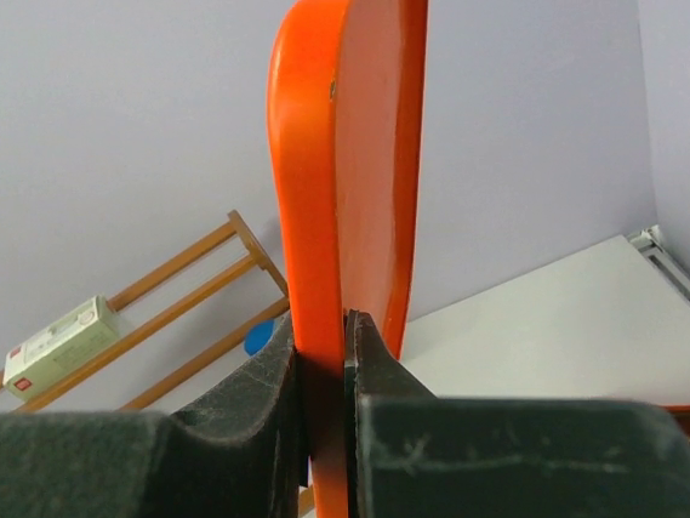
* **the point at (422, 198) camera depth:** 66.7 centimetres.
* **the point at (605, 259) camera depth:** 72.1 centimetres.
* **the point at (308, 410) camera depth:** 10.8 centimetres.
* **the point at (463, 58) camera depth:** 56.9 centimetres.
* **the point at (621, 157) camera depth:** 66.3 centimetres.
